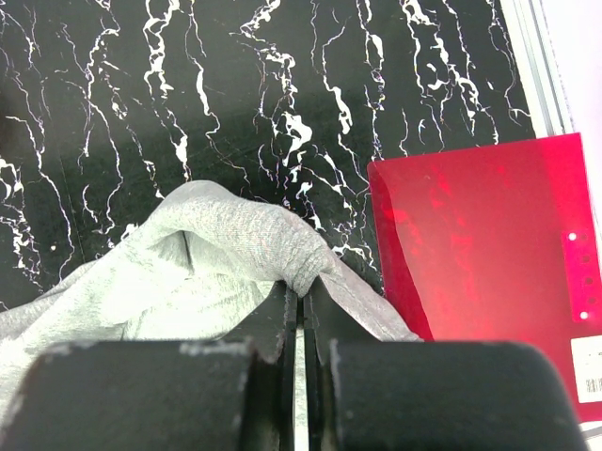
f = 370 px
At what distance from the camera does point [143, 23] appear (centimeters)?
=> 39.1 centimetres
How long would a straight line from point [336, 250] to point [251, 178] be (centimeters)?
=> 11.8 centimetres
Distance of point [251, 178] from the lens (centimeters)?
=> 39.3 centimetres
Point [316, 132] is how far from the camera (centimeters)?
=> 39.7 centimetres
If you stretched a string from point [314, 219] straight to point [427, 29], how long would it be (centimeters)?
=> 24.6 centimetres
